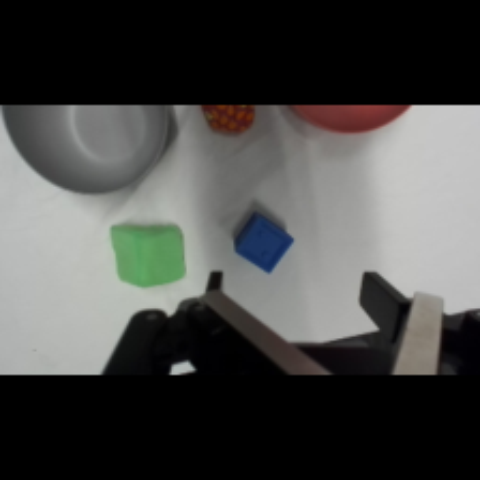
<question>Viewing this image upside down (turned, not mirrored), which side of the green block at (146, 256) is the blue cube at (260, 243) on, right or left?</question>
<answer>left</answer>
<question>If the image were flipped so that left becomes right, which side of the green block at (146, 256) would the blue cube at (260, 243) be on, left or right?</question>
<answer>left</answer>
